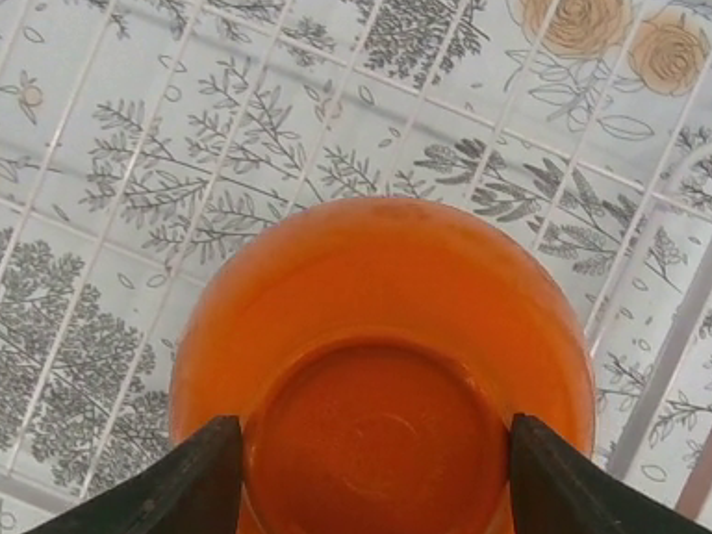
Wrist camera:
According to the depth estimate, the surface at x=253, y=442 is 5.8 in from the camera.
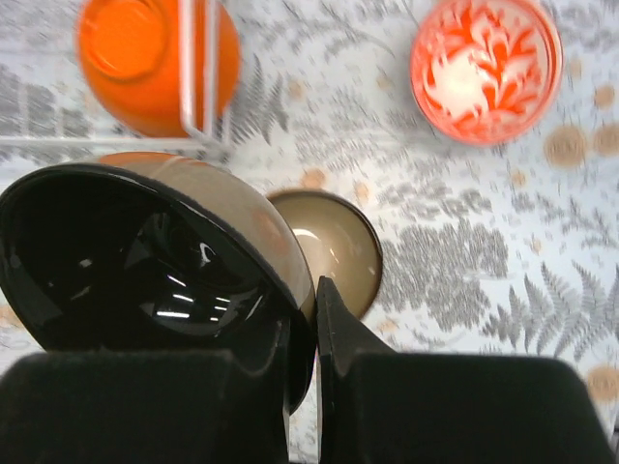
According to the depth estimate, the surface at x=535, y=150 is 13.6 in from the camera.
